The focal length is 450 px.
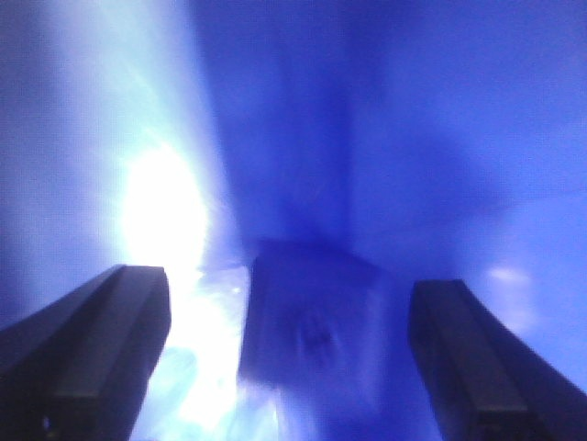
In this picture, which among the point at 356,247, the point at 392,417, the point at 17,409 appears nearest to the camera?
the point at 17,409

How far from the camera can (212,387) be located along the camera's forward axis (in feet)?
0.66

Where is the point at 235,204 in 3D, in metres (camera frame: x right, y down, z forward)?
(-0.024, 0.002, 0.226)

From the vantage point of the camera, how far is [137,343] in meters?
0.10

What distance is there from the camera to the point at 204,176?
228 mm

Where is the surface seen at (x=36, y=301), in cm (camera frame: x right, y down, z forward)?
(-11.7, 4.7, 21.5)

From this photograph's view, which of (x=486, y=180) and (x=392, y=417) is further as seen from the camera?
(x=486, y=180)

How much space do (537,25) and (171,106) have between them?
193mm

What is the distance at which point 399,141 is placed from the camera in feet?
0.76

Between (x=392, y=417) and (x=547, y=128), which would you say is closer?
(x=392, y=417)

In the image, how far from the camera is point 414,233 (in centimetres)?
22.9

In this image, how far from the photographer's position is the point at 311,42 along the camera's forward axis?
0.763 feet

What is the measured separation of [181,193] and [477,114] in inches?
6.14

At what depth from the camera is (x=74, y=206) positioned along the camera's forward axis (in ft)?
0.74

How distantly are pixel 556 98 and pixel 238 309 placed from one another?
194 mm

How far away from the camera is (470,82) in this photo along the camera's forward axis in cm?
23.5

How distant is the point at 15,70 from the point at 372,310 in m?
0.21

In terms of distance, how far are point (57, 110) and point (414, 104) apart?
179 mm

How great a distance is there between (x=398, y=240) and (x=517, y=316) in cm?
7.2

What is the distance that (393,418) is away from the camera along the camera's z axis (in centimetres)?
19.7

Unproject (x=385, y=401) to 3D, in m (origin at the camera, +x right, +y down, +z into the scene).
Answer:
(0.043, 0.084, 0.192)

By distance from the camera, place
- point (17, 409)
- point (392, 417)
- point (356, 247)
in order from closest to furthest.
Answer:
1. point (17, 409)
2. point (392, 417)
3. point (356, 247)

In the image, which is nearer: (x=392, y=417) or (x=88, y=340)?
(x=88, y=340)
